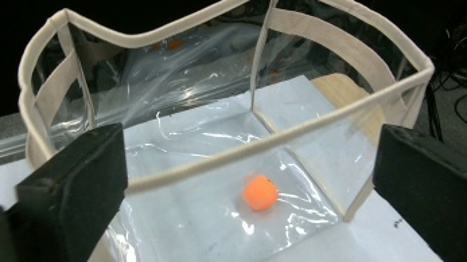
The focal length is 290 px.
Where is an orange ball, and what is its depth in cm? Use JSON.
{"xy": [260, 190], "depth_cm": 36.0}
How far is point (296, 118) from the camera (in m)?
0.444
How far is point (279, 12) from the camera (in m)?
0.313
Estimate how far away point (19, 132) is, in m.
1.231
